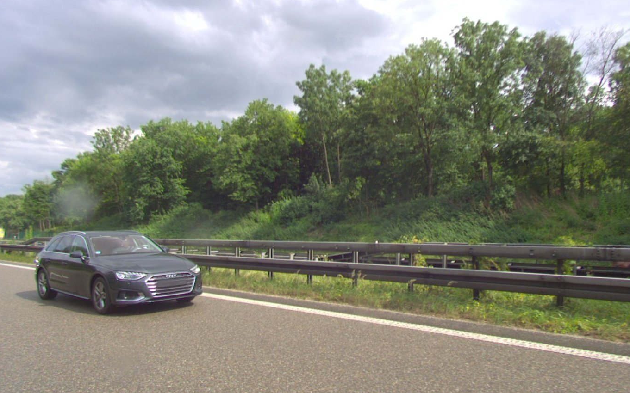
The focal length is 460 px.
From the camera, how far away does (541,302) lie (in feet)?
23.4

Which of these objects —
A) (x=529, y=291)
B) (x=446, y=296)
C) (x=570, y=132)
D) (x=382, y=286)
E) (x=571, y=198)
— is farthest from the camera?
(x=570, y=132)

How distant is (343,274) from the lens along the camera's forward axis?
30.7 ft

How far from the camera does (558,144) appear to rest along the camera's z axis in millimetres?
32393

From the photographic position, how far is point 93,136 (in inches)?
3164

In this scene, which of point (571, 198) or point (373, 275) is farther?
point (571, 198)

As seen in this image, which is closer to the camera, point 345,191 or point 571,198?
point 571,198

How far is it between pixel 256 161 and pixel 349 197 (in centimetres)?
1313

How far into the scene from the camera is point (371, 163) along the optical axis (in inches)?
1606

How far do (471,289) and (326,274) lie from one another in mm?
2922

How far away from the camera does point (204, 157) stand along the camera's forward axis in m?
72.3

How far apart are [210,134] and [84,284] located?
2636 inches

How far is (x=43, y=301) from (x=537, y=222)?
1217 inches

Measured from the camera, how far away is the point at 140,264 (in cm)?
905

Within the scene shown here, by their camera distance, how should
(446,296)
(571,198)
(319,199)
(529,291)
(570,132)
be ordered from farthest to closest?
(319,199), (570,132), (571,198), (446,296), (529,291)

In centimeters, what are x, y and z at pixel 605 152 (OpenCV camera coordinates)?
(2218, -328, 3496)

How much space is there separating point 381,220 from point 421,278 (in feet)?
111

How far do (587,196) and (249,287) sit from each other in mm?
29167

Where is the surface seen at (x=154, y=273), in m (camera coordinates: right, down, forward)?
(-3.18, 1.49, 9.17)

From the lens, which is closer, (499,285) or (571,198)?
(499,285)

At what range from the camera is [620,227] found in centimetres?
2804

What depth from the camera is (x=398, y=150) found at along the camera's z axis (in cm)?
4194

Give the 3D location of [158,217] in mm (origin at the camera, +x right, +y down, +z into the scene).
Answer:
(-23160, 3018, 68868)
